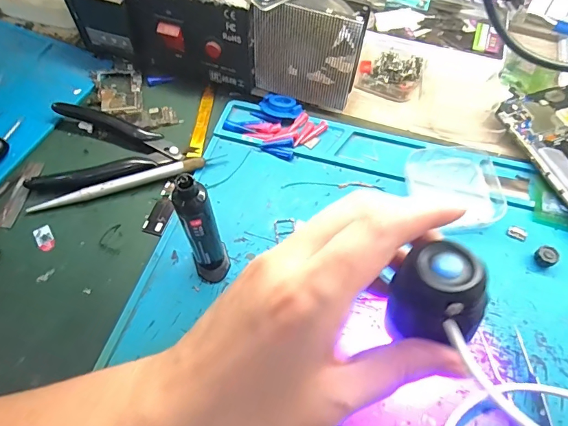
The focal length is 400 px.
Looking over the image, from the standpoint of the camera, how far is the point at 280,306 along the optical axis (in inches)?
5.67

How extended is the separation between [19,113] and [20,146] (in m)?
0.04

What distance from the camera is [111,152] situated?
315mm

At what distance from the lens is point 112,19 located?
312 mm

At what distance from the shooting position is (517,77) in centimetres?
36.2

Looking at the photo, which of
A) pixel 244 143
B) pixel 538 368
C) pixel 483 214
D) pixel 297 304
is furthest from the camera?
pixel 244 143

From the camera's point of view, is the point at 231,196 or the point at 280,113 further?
the point at 280,113

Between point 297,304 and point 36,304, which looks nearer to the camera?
point 297,304

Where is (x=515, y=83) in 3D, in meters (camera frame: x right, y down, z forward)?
(0.213, -0.119, 0.360)

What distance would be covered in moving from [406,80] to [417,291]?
0.25m

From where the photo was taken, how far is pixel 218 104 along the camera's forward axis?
34.2 centimetres

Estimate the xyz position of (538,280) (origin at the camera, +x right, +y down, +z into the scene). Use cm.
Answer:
(17.0, 4.5, 26.1)

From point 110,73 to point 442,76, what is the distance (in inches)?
11.78

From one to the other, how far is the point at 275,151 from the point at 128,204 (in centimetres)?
11.7

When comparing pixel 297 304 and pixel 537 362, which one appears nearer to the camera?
pixel 297 304

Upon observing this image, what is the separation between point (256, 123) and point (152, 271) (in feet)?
0.47

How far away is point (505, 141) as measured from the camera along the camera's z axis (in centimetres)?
32.6

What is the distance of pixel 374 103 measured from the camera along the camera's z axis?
1.142 feet

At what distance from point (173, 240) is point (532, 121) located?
0.955 feet

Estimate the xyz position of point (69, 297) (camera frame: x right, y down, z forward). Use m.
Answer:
(-0.139, 0.055, 0.257)

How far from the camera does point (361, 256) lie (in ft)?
0.48

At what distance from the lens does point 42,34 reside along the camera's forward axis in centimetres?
37.8

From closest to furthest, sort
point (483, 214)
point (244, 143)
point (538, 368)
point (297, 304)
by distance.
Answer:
point (297, 304), point (538, 368), point (483, 214), point (244, 143)
